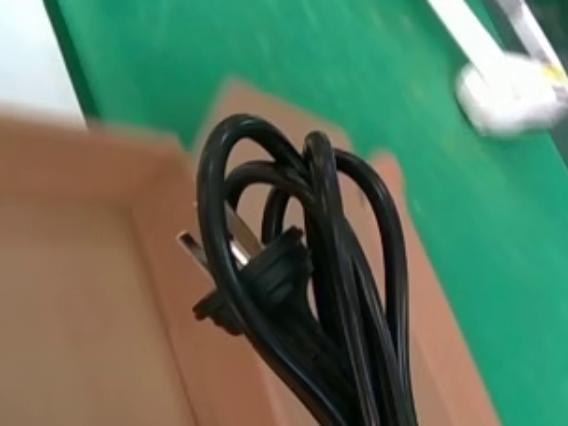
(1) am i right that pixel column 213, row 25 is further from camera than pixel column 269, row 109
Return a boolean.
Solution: True
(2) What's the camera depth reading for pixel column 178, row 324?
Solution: 0.365 metres.
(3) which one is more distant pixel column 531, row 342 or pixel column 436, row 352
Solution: Pixel column 531, row 342.
